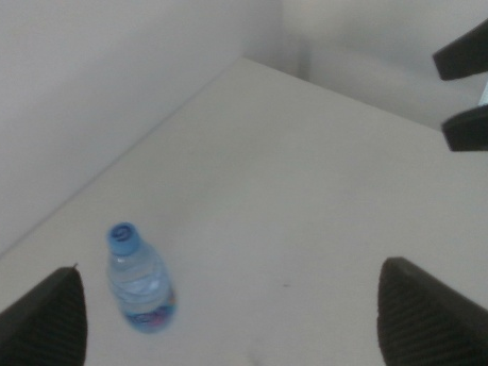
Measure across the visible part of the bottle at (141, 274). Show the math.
Real size ≈ 6.3 cm
Endpoints: (110, 289), (164, 265)
Size in the image = √((164 − 110)² + (289 − 265)²) = 59 px
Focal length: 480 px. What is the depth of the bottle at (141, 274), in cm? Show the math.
Distance from the camera = focal length × real size ÷ size in the image = 480 × 6.3 ÷ 59 = 51.3 cm
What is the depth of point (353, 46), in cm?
93.4
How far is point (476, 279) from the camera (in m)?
0.59
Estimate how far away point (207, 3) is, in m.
0.80
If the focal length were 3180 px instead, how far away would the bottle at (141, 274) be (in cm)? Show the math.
Distance from the camera = focal length × real size ÷ size in the image = 3180 × 6.3 ÷ 59 = 339.6 cm
